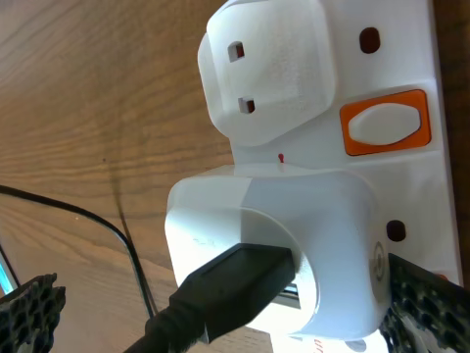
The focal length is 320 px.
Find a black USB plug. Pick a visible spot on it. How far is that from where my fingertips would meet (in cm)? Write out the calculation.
Where the fingertips would meet: at (201, 291), depth ≈ 9.5 cm
Black USB plug: at (226, 292), depth ≈ 6.1 cm
Ahead = object depth - fingertip depth = 6.1 - 9.5 = -3.4 cm
Right of the fingertips ≈ 0.5 cm
Down from the fingertips ≈ -1.2 cm
Distance = √(ahead² + right² + down²) = √((-3.4)² + 0.5² + (-1.2)²) = 3.6 cm
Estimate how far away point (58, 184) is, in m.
0.29
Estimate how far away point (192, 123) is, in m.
0.17
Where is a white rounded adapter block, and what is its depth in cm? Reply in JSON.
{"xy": [265, 59], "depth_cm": 10.2}
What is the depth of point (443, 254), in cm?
9.1
